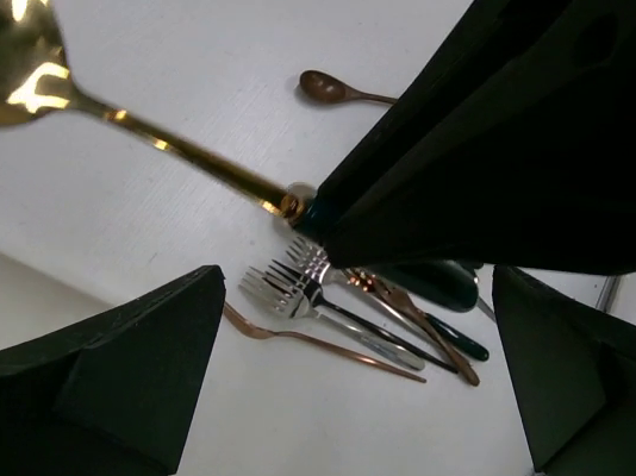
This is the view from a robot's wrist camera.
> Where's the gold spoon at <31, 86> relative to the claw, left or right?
left
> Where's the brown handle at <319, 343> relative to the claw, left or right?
left
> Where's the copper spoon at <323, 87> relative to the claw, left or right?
left
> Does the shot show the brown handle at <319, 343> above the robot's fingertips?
no
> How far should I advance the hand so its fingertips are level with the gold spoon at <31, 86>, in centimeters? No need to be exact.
25
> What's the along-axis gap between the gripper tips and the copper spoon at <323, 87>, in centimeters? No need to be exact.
31
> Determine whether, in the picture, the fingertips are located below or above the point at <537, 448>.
above
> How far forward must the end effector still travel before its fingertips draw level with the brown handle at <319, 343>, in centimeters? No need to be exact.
10
